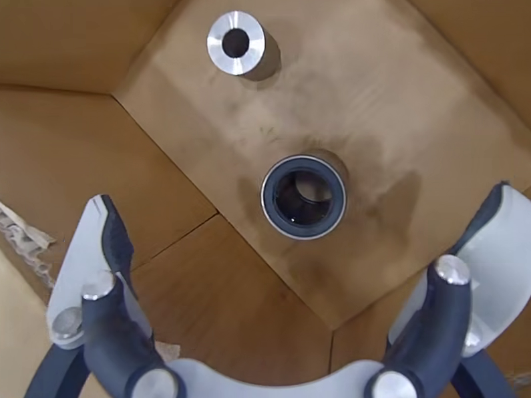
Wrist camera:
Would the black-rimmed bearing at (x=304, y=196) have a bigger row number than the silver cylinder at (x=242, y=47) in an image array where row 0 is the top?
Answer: yes
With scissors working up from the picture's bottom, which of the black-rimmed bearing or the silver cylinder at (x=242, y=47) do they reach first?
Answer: the black-rimmed bearing
